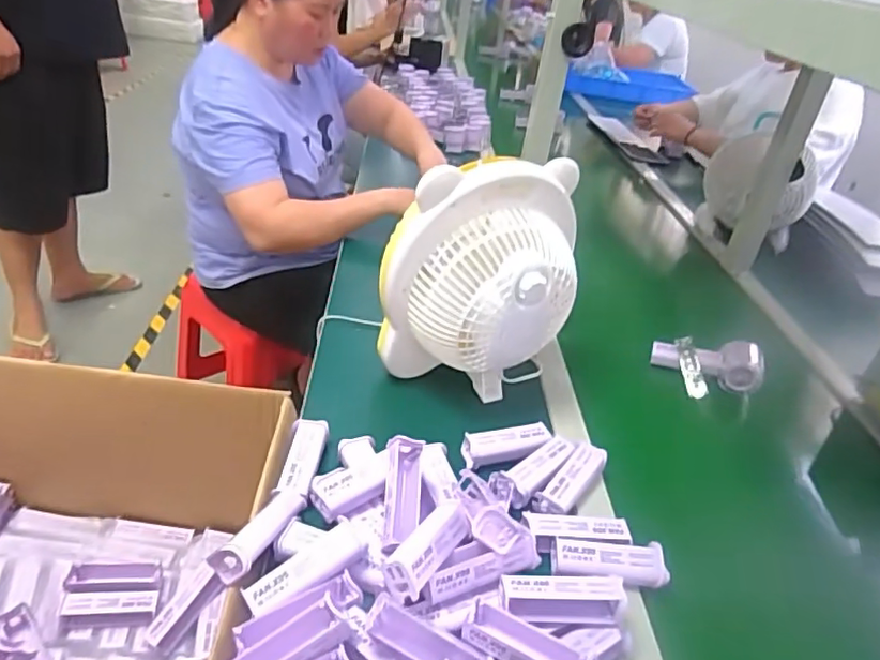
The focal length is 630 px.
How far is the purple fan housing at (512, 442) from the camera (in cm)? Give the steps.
Opposite edges: (460, 451), (552, 436)
Real size ≈ 10.1 cm
Apparent size = √((552 - 460)² + (451 - 436)²) = 93 px
Distance = focal length · real size / apparent size = 630 · 10.1 / 93 = 68.4 cm
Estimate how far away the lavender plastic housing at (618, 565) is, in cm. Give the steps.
Opposite edges: (551, 560), (666, 565)
Real size ≈ 10.4 cm
Apparent size = √((666 - 551)² + (565 - 560)²) = 115 px
Distance = focal length · real size / apparent size = 630 · 10.4 / 115 = 57.0 cm
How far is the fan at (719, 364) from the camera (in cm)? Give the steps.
Opposite edges: (651, 365), (764, 365)
Real size ≈ 15.9 cm
Apparent size = 764 - 651 = 113 px
Distance = focal length · real size / apparent size = 630 · 15.9 / 113 = 88.6 cm
